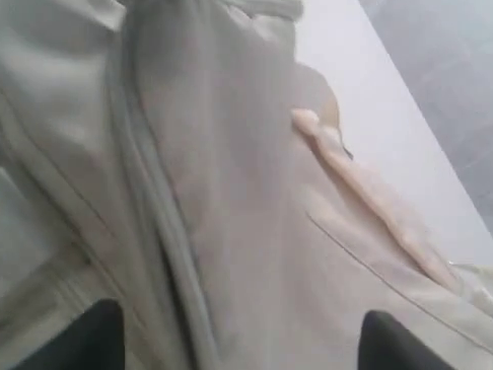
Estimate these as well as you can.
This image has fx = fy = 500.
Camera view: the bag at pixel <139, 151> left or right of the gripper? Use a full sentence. For alignment with the bag at pixel <139, 151>, the direction of travel is left.
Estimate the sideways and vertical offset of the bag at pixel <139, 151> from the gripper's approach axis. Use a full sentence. In the gripper frame, pointing the fingers straight at the bag at pixel <139, 151> calls for a shift of 1.5 inches to the left and 1.1 inches up.
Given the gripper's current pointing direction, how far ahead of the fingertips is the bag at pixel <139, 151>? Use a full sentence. Projected onto the approach axis, the distance from the fingertips to the bag at pixel <139, 151> comes to 3.3 inches.
